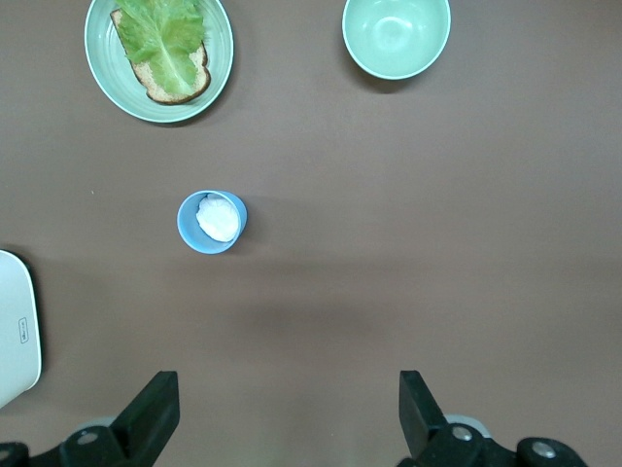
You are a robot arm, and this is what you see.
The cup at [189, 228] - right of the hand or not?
no
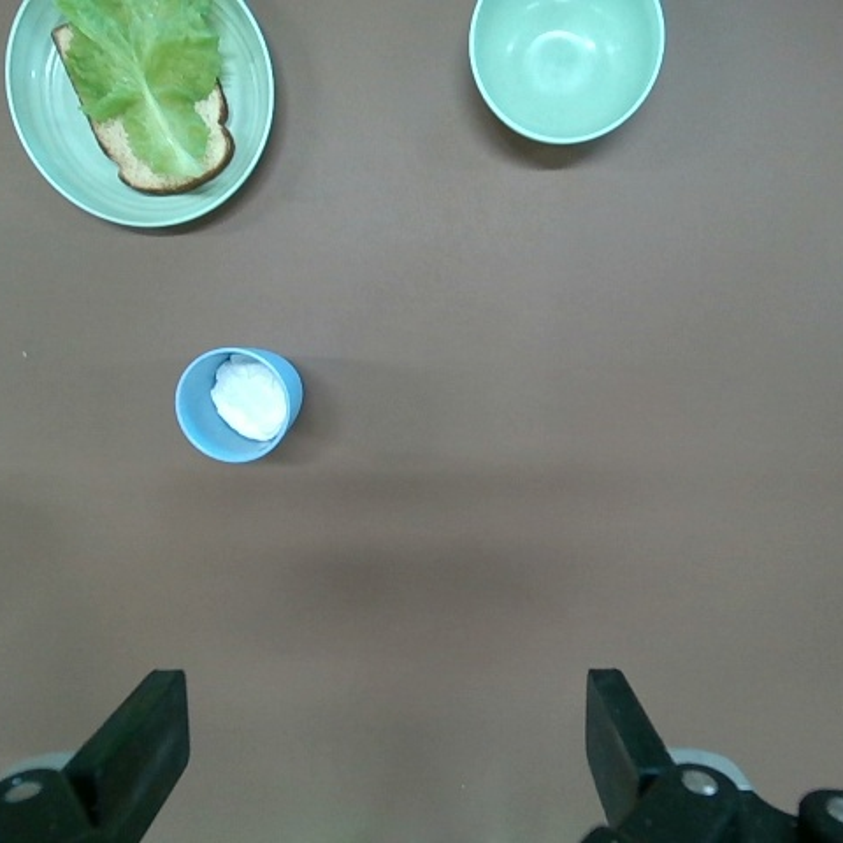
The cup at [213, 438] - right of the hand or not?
no
